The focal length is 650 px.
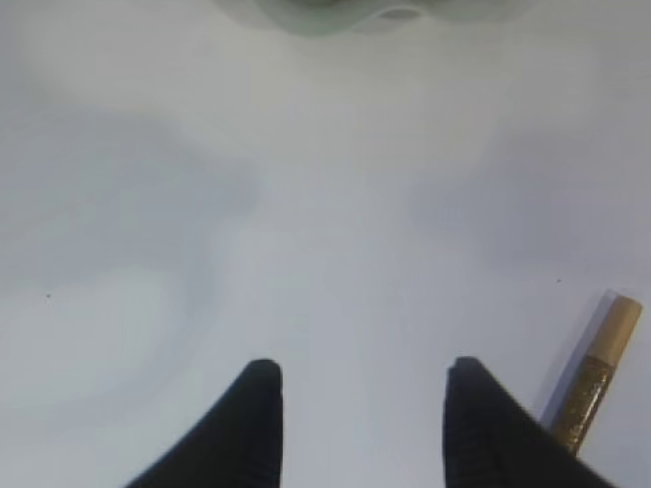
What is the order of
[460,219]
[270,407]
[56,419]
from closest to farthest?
1. [270,407]
2. [56,419]
3. [460,219]

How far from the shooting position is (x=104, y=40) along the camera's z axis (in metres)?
0.28

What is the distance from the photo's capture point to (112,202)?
0.28 metres

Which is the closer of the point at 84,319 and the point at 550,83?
the point at 84,319

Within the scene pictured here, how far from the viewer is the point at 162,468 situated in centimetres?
8.4

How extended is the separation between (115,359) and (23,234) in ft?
0.21

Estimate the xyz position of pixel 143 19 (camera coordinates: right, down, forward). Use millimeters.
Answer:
(-79, -97, 288)

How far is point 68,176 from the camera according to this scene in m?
0.28

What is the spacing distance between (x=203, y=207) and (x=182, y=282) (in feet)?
0.11

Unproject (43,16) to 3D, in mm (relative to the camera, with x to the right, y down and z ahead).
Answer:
(-119, -96, 283)

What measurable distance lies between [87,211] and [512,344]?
0.637 ft

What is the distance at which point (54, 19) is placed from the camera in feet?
0.93

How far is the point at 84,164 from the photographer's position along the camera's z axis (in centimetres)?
28.0

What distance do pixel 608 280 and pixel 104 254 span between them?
0.23 m

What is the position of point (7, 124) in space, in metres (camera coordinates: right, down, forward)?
(-0.131, -0.049, 0.277)

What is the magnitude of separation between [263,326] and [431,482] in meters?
0.10

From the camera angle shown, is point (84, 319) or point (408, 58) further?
point (408, 58)

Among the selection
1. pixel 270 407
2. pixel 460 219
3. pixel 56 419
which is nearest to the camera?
pixel 270 407

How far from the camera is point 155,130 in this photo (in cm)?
28.5

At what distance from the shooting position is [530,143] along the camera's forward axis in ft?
1.00

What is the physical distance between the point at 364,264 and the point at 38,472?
0.16 m

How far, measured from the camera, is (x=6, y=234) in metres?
0.27

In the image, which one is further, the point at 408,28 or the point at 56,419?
the point at 408,28
